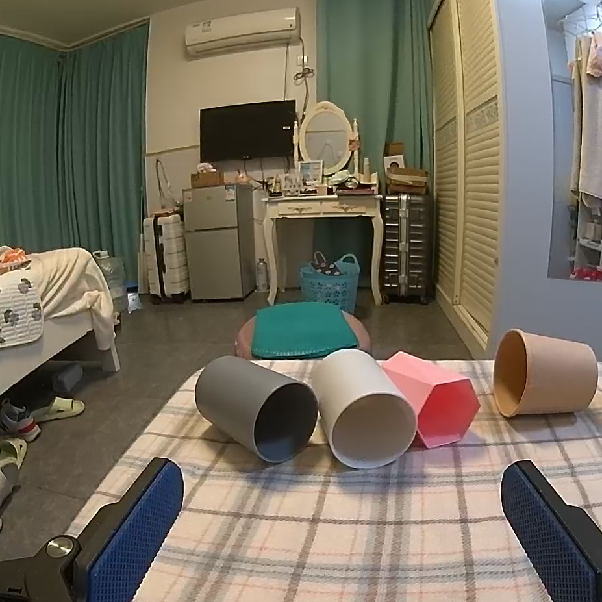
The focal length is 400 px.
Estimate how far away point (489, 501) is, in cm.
26.9
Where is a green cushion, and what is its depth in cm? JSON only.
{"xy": [299, 329], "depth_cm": 76.0}
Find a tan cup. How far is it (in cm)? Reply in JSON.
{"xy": [537, 373], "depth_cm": 33.2}
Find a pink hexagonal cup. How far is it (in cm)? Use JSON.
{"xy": [443, 399], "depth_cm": 32.4}
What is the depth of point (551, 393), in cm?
33.8
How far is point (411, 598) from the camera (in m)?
0.20
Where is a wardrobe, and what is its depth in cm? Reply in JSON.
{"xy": [504, 232], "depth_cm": 129.6}
